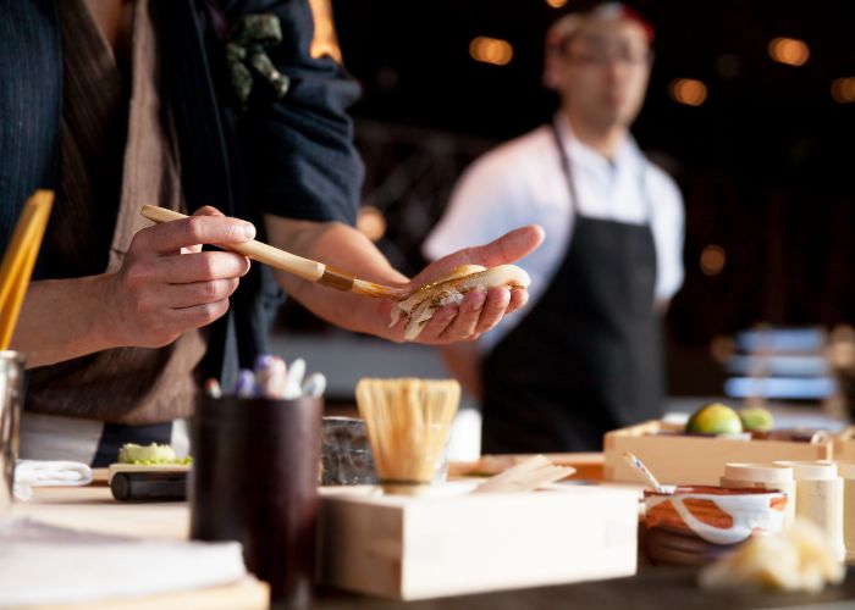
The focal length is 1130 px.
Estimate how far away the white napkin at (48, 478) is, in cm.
123.8
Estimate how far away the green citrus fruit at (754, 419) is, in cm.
166.6
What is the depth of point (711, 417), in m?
1.556
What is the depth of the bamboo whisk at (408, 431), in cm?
85.0
